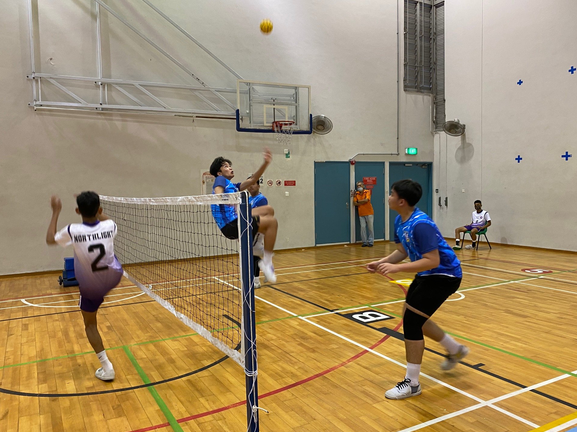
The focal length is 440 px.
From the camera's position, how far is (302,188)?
41.5 feet

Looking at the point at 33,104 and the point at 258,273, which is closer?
the point at 258,273

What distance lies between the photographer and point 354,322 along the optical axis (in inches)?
224

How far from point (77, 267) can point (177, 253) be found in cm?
695

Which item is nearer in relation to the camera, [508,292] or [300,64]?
[508,292]

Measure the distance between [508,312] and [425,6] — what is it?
12.2 metres

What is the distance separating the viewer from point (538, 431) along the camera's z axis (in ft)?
10.1

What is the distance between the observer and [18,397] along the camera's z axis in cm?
381

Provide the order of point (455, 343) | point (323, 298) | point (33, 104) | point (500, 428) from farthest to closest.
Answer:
point (33, 104)
point (323, 298)
point (455, 343)
point (500, 428)

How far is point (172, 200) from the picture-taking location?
4499mm

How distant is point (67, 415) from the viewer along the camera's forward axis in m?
3.46

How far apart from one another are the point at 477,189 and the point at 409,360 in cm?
1126

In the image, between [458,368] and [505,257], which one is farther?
[505,257]

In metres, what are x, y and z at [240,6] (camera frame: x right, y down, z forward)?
(-1.26, -5.53, 11.64)

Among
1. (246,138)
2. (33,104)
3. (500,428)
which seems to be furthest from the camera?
(246,138)

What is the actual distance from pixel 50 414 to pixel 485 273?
8.05m

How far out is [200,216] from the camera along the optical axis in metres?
11.1

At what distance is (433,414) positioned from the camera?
11.0 ft

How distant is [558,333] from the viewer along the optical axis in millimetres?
5181

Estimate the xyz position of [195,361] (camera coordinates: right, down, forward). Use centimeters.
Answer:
(-97, 152, 457)

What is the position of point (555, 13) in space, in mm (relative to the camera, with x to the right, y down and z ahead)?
(6921, -5257, 11421)

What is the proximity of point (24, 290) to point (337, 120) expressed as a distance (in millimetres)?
9081

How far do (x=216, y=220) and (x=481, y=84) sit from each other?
35.9 ft
